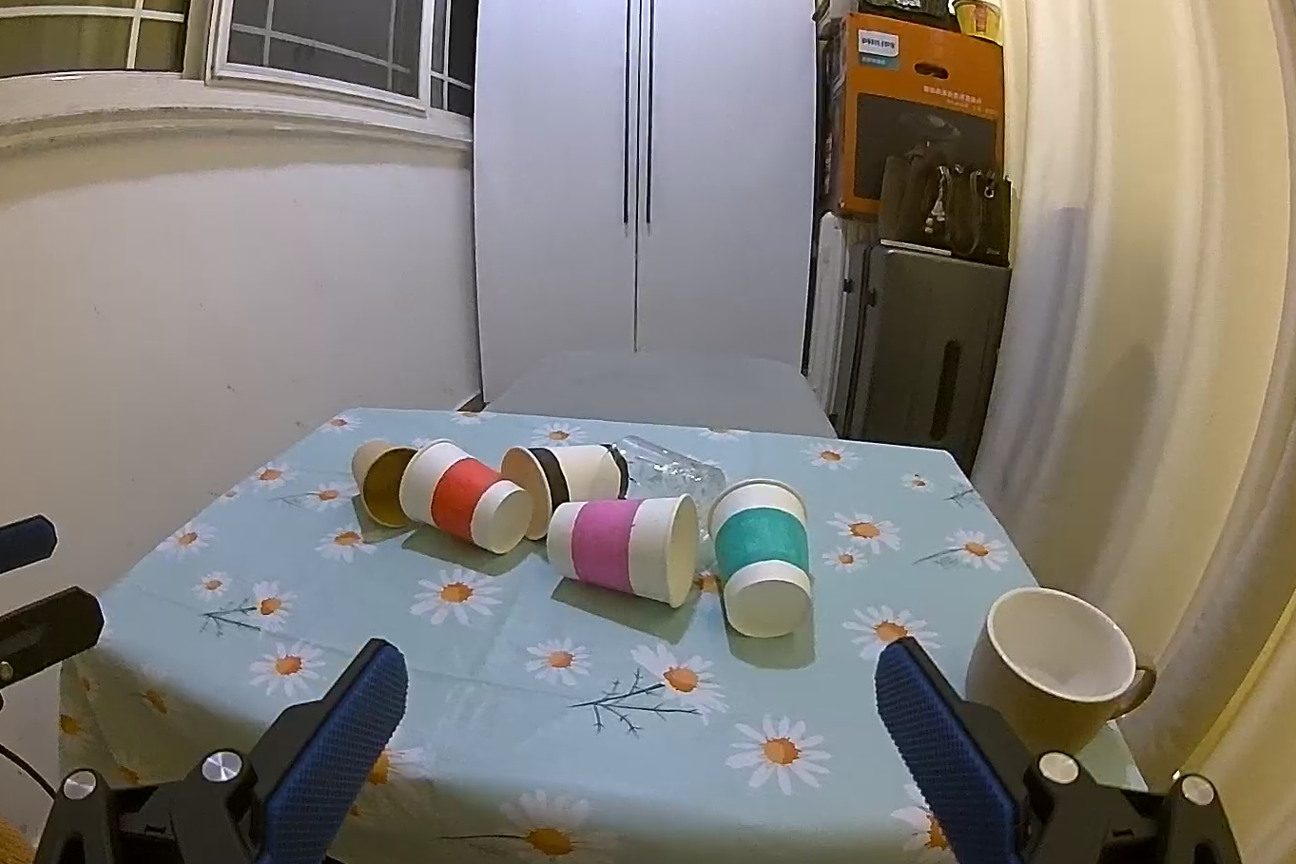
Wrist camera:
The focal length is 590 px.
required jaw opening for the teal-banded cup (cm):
6
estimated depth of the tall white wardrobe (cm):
136
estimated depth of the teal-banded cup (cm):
37
